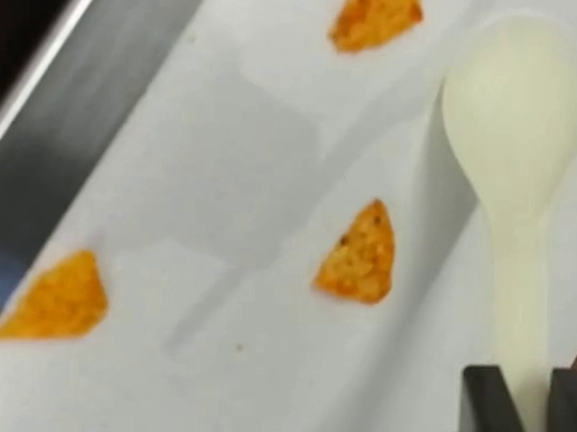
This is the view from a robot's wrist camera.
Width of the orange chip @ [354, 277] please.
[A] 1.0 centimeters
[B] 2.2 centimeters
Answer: B
